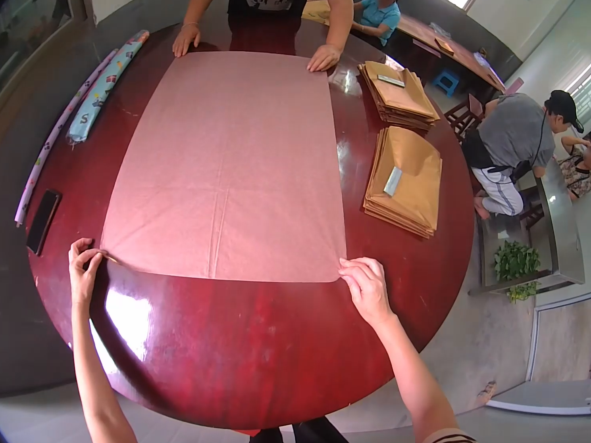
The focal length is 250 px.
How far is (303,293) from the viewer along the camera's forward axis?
42.5 cm

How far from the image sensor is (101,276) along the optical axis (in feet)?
1.178

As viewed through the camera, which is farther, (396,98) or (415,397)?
(396,98)

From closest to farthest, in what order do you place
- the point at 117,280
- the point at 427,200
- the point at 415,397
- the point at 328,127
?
the point at 415,397 < the point at 117,280 < the point at 427,200 < the point at 328,127

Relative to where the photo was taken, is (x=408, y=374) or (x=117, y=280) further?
(x=117, y=280)

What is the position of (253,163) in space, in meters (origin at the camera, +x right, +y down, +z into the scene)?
(-0.090, -0.123, 0.504)

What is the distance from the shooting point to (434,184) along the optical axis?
0.542 metres

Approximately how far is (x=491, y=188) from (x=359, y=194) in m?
1.097

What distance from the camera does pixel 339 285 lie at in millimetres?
435

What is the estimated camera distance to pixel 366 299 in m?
0.393

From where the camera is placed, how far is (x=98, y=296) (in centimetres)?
34.2

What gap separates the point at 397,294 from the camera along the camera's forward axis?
44.6 centimetres

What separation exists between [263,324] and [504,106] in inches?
54.98

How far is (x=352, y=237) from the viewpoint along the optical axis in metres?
0.480

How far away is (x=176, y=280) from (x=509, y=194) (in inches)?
62.25

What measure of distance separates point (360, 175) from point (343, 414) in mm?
1337

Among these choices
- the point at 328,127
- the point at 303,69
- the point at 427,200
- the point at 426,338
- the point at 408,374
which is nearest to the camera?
the point at 408,374

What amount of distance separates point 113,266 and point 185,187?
0.718 ft

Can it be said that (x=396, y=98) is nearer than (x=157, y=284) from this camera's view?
No

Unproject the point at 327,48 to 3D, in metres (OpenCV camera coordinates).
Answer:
(0.092, -0.551, 0.634)

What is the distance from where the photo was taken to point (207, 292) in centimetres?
39.8

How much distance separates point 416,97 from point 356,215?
1.567ft

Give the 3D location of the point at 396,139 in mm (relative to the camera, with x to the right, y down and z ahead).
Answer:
(261, -215, 576)
